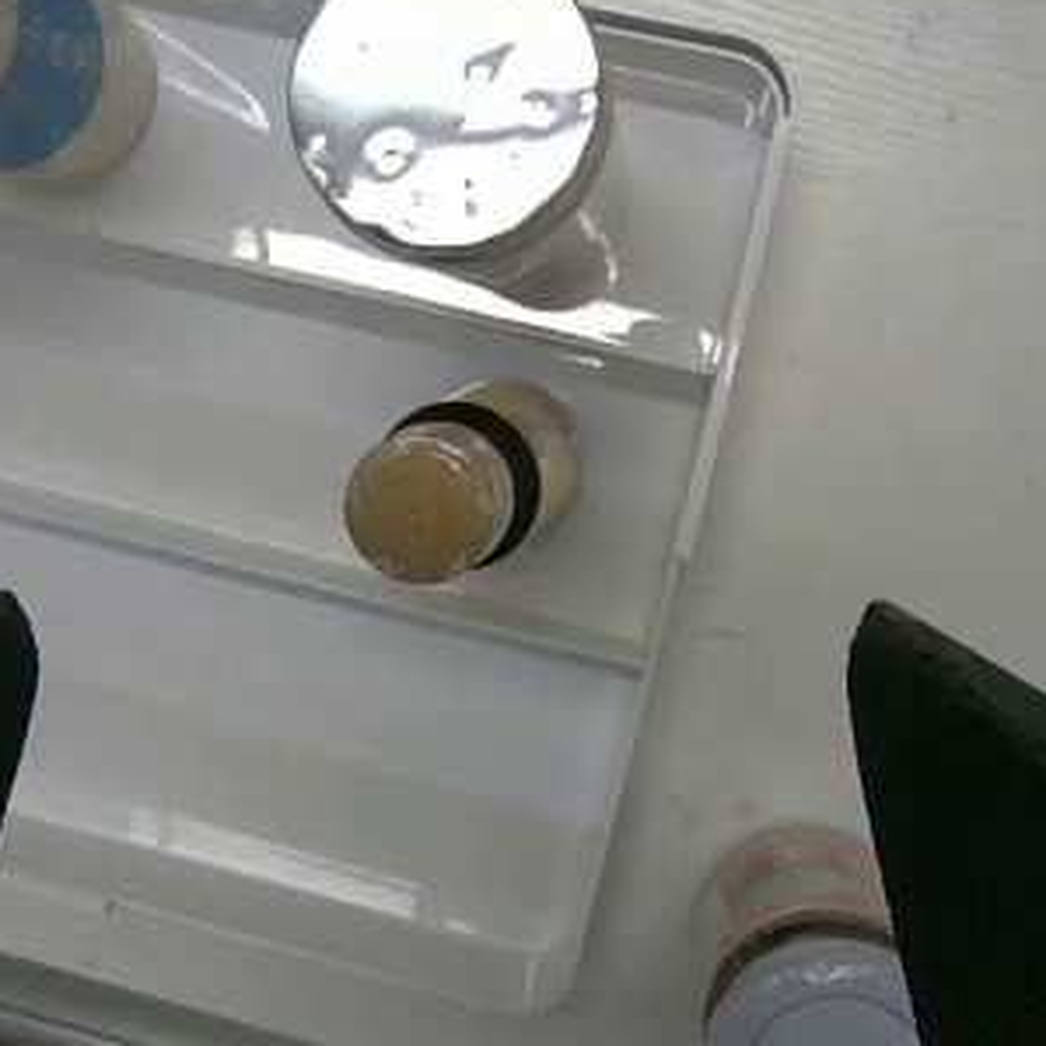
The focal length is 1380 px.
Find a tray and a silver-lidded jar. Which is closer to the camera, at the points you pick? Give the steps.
Tray: pixel (99, 404), depth ≈ 41.0 cm
Silver-lidded jar: pixel (449, 82), depth ≈ 24.2 cm
Depths: 24.2 < 41.0
Answer: silver-lidded jar
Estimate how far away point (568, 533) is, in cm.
39.7
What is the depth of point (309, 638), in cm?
40.9
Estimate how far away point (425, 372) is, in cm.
39.8
